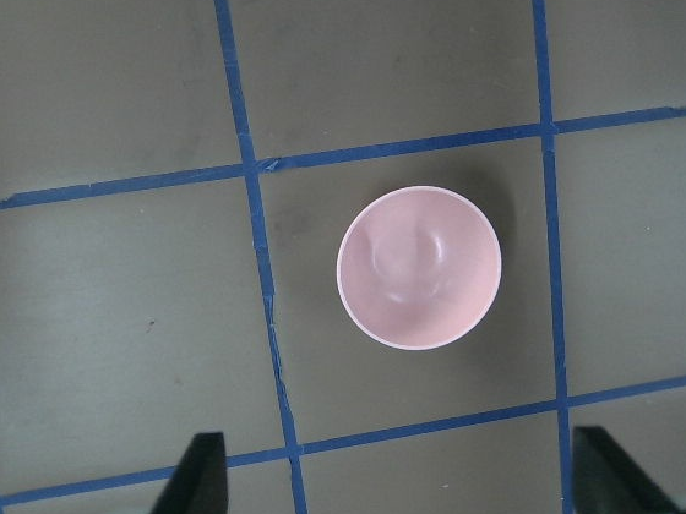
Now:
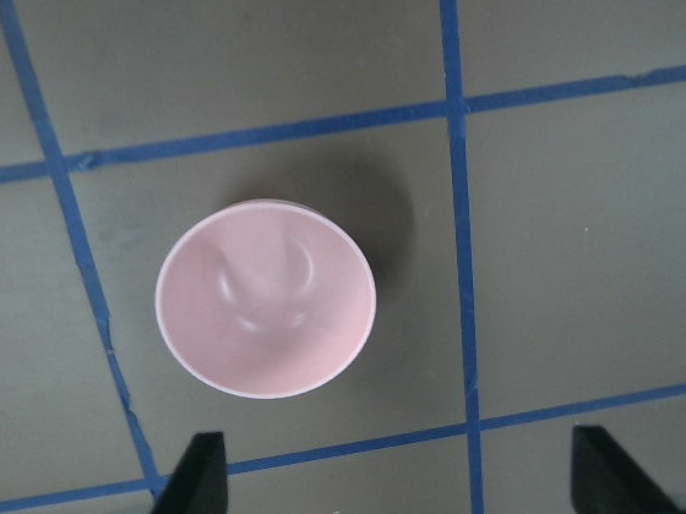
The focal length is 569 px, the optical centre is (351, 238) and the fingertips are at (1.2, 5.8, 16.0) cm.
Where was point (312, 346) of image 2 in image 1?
[439, 317]
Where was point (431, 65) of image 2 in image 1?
[530, 97]
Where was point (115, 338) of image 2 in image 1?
[276, 313]
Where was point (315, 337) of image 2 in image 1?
[441, 309]
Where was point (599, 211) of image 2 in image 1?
[657, 213]
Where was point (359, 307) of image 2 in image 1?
[483, 282]
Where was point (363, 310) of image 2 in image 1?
[487, 284]
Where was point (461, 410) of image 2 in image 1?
[552, 387]
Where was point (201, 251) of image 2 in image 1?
[362, 234]
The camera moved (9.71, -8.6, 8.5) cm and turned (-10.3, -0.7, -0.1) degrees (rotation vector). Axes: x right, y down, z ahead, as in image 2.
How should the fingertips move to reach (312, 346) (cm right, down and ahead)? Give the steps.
Same point in image 1: (439, 317)
Lens distortion: small
Corrected for the turn = (439, 317) rotated by (10.3, 0.7, 0.1) degrees = (445, 214)
Shift in x = 445 − 312 = 133 px
Pixels from centre = 445 − 351 = 94 px
Depth = (focal length × move right − pixels from centre × move ahead) ÷ shift = (569 × 9.71 − 94 × 8.5) ÷ 133 = (5524.99 − 799) ÷ 133 = 4725.99 ÷ 133 = 35.5 cm
Right of the camera = (x − centre x) × depth ÷ focal length = (312 − 351) × 35.5 ÷ 569 = -2.4 cm
Down from the camera = (y − centre y) × depth ÷ focal length = (346 − 238) × 35.5 ÷ 569 = 6.7 cm
Offset = (right, down, depth) − fingertips = (-2.4, 6.7, 35.5) − (1.2, 5.8, 16.0) = (-3.6, 0.9, 19.5) cm
Would closing now pinch that exact spot? no
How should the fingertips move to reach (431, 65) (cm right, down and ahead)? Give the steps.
Same point in image 1: (530, 97)
Lens distortion: small
Corrected for the turn = (530, 97) rotated by (10.3, 0.7, 0.1) degrees = (550, -18)
Shift in x = 550 − 431 = 119 px
Pixels from centre = 550 − 351 = 199 px
Depth = (focal length × move right − pixels from centre × move ahead) ÷ shift = (569 × 9.71 − 199 × 8.5) ÷ 119 = (5524.99 − 1691.5) ÷ 119 = 3833.49 ÷ 119 = 32.2 cm
Right of the camera = (x − centre x) × depth ÷ focal length = (431 − 351) × 32.2 ÷ 569 = 4.5 cm
Down from the camera = (y − centre y) × depth ÷ focal length = (65 − 238) × 32.2 ÷ 569 = -9.8 cm
Offset = (right, down, depth) − fingertips = (4.5, -9.8, 32.2) − (1.2, 5.8, 16.0) = (3.3, -15.6, 16.2) cm
Would closing now pinch that exact spot? no
